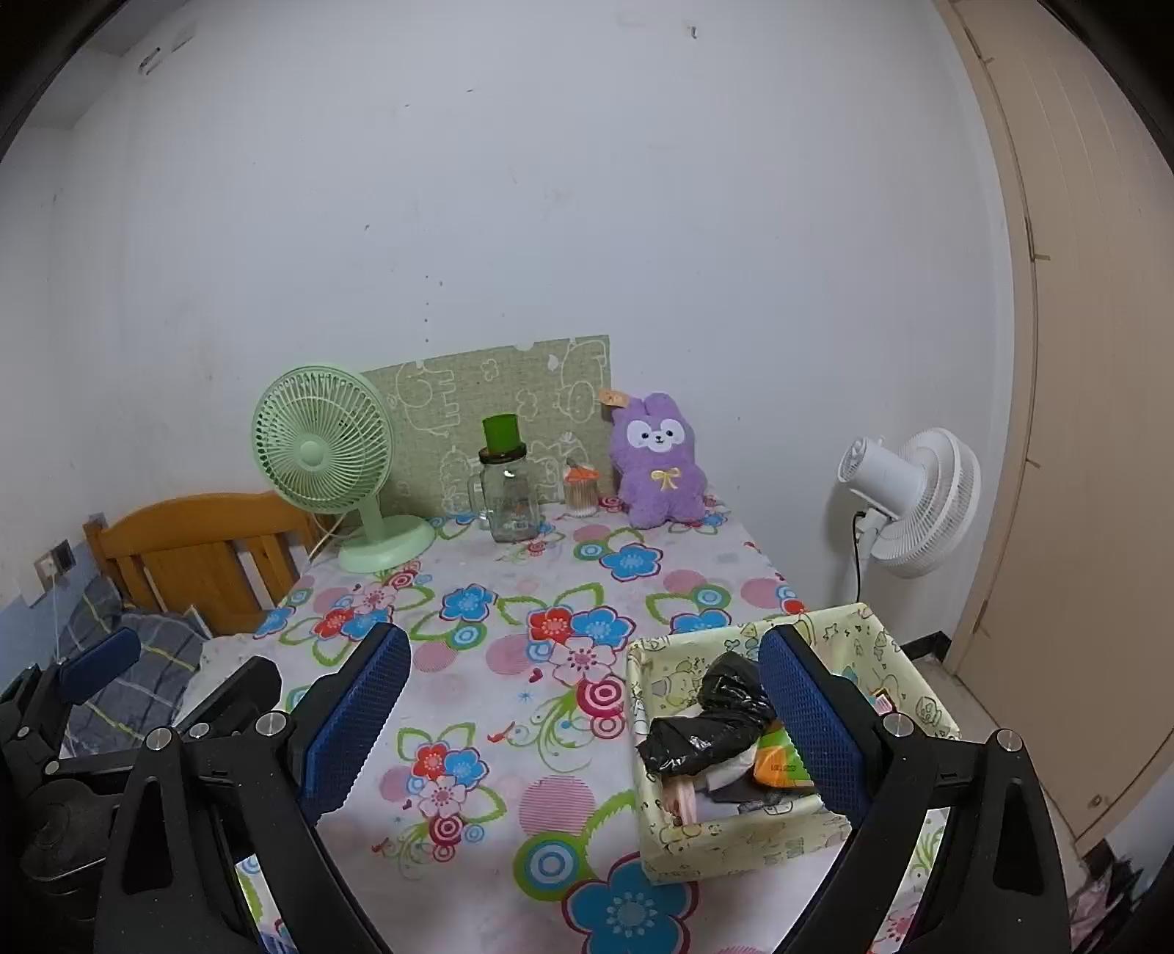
1. When the white floor fan near (x=919, y=492) is moved to the pale yellow printed fabric box near (x=850, y=641), is the motion up or down in the image? Answer in JSON.
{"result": "down"}
2. The white floor fan near (x=919, y=492) doesn't move. Which way, right or left, does the flowered cloth near (x=486, y=823) need to travel in the image to reach it? Answer in JSON.
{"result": "right"}
3. So to get the flowered cloth near (x=486, y=823) to the white floor fan near (x=919, y=492), are we moving it closer to the camera or farther from the camera? Answer in JSON.
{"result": "farther"}
